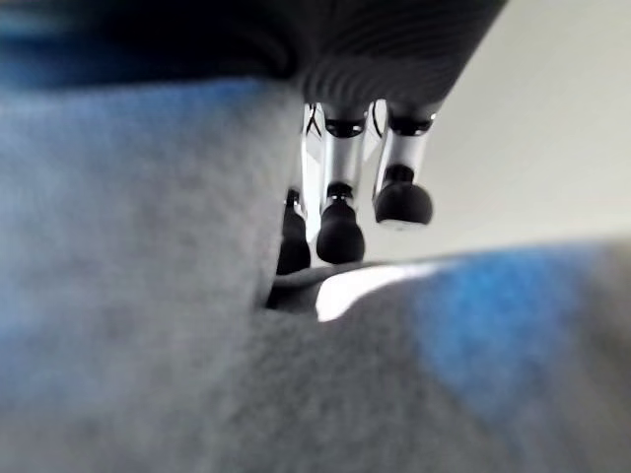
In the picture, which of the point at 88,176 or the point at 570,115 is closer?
the point at 88,176

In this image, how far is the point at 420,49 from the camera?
63mm

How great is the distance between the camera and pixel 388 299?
59 mm

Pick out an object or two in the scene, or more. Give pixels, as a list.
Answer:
- cloth (149, 295)

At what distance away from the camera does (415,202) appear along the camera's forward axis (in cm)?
12.6

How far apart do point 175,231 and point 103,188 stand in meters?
0.01

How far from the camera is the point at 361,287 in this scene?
0.206 feet

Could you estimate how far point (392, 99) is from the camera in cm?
8.1

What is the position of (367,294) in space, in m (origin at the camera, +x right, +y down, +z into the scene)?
(0.013, 0.008, 0.061)

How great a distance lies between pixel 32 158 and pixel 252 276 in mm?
40

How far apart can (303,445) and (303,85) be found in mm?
67

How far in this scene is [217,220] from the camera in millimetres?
59

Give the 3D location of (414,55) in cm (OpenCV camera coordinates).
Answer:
(2.3, -4.0, 6.4)

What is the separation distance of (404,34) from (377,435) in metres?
0.07

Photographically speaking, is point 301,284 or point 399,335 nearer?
point 399,335

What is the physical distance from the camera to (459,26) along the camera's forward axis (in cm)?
5.7

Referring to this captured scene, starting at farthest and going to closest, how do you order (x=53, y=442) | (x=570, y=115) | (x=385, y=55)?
(x=570, y=115), (x=385, y=55), (x=53, y=442)

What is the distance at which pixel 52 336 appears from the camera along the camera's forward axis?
45 mm
